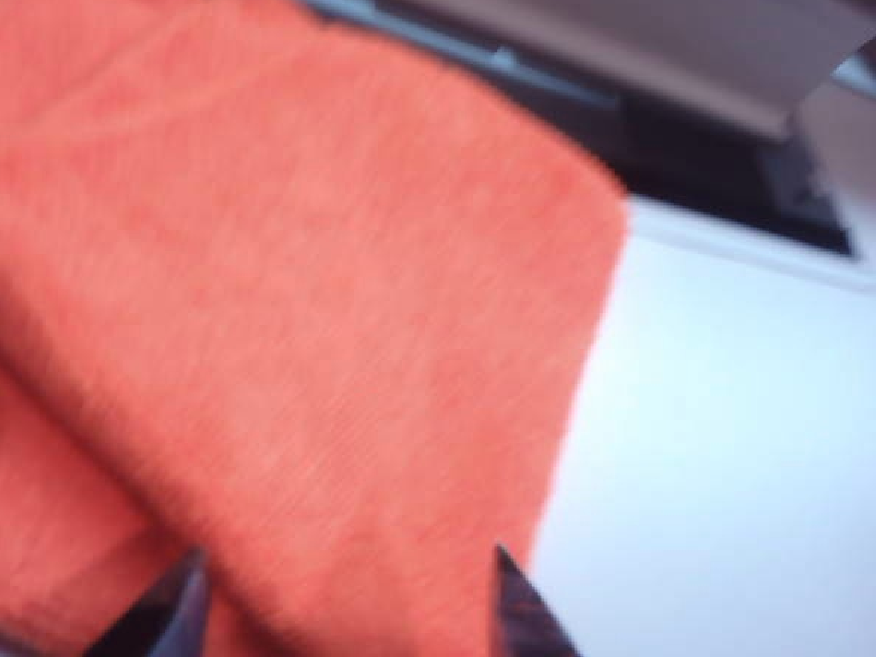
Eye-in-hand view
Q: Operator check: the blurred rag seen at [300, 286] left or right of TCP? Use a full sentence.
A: To reach the blurred rag seen at [300, 286], the hand has to go left.
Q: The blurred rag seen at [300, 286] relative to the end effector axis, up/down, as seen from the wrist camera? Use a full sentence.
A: The up/down move of the end effector in its own frame that lines it up with the blurred rag seen at [300, 286] is 0.8 cm up.
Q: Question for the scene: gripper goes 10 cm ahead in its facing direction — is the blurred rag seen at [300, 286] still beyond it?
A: Nope.
